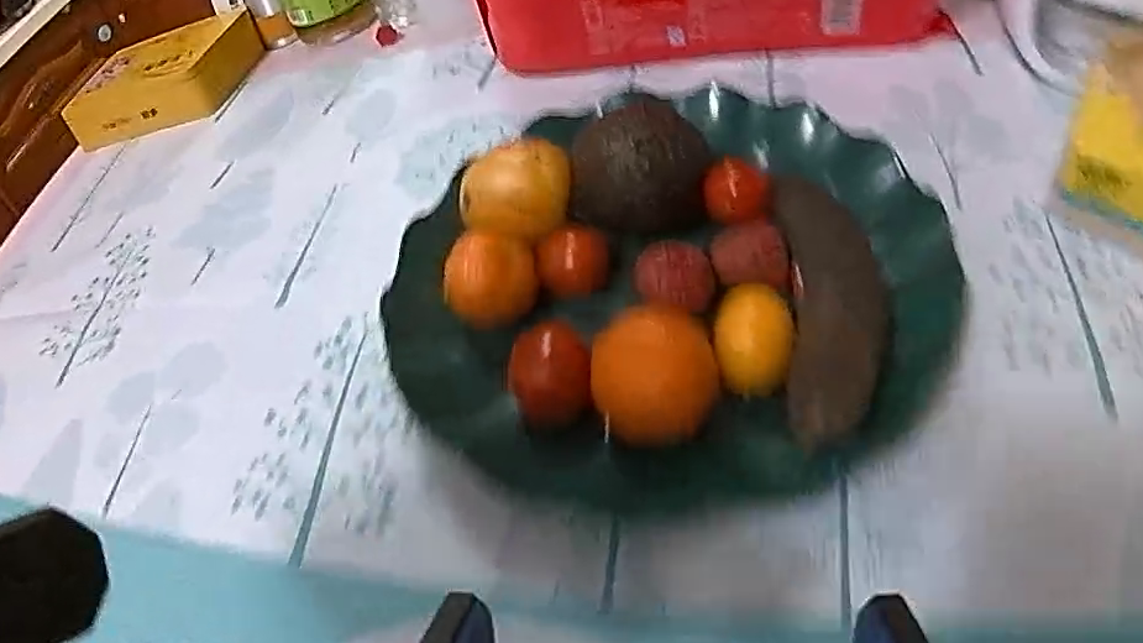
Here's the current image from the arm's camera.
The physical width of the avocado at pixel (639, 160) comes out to 5.7 cm.
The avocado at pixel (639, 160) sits 29.5 cm from the camera.
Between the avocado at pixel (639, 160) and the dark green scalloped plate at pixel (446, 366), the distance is 11.4 cm.
